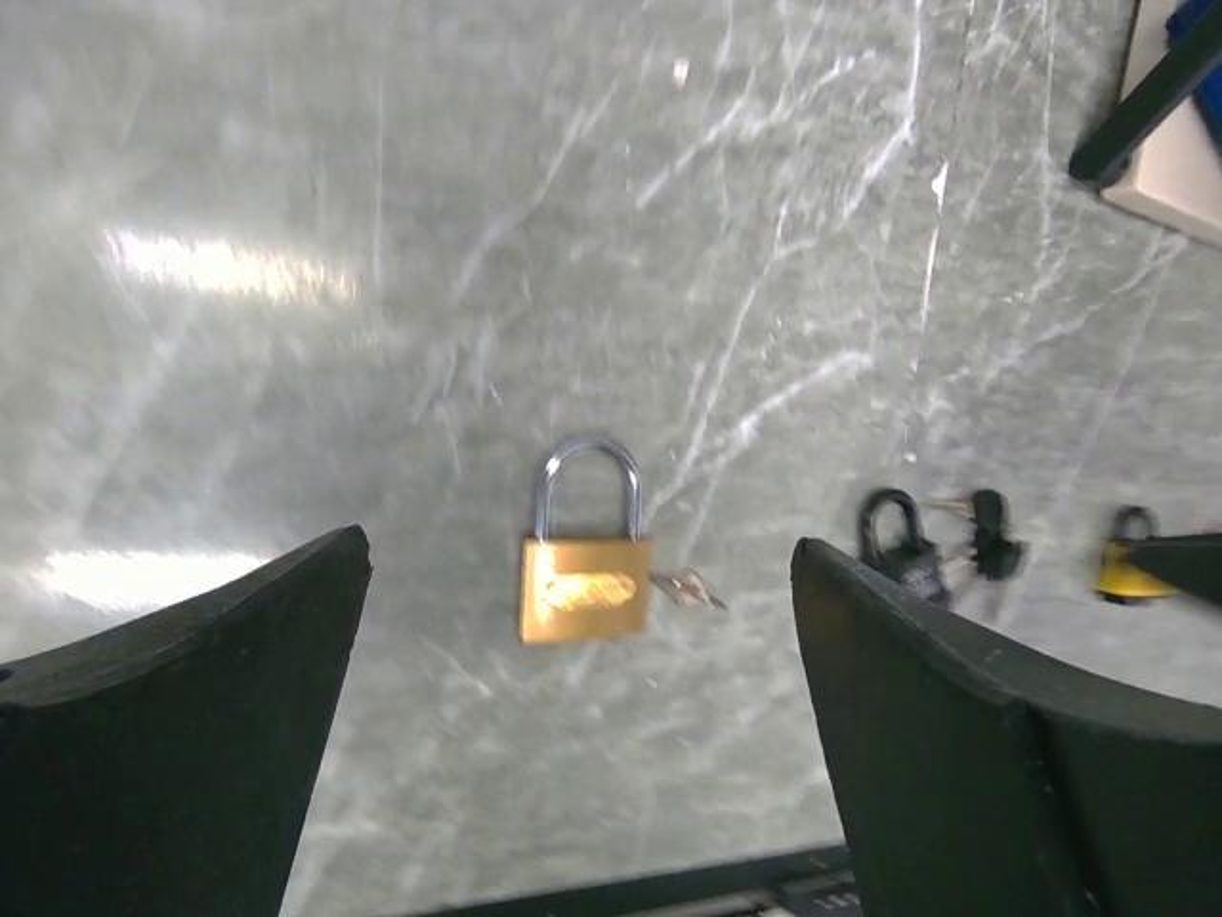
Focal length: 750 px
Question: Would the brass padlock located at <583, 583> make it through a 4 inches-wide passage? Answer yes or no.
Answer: Yes

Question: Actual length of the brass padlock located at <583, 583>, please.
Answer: 3.9 inches

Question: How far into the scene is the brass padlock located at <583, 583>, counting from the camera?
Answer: 14.4 inches

